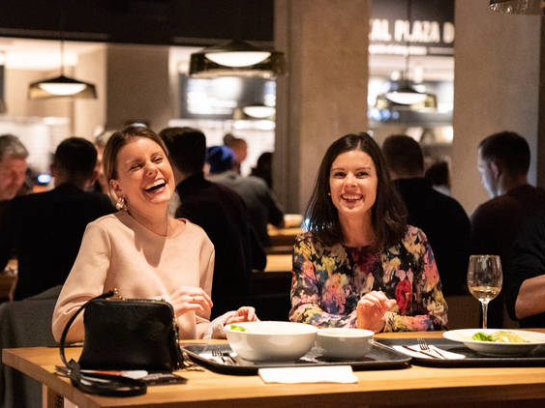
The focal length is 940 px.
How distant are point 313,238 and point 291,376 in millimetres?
1244

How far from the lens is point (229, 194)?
514 centimetres

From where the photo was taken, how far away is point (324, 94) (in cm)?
845

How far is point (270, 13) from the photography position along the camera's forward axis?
37.0 feet

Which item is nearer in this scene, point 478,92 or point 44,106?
point 478,92

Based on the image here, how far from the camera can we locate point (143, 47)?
13.3 meters

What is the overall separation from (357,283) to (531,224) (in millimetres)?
757

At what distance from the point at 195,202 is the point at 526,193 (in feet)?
6.03

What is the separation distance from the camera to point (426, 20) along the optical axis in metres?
10.7

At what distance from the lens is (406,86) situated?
10.7 m

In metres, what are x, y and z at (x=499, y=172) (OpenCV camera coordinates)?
(1.28, -0.18, 5.36)

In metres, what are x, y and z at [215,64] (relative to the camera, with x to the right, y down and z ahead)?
(-0.37, -0.90, 6.09)

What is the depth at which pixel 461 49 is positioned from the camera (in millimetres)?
6284

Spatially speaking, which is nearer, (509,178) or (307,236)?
(307,236)

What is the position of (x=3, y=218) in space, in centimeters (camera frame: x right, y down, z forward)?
(-136, 7, 474)

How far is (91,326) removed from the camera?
2283mm

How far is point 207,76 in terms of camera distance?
20.9ft

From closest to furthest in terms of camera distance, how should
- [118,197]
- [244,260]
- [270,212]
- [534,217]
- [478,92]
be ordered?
[118,197] < [534,217] < [244,260] < [478,92] < [270,212]

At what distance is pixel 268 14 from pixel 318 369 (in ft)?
30.7

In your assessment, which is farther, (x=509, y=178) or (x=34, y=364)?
(x=509, y=178)

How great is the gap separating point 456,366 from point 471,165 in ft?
13.0

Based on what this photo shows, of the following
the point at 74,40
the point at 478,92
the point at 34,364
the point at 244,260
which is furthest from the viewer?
the point at 74,40

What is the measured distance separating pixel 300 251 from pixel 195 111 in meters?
11.9
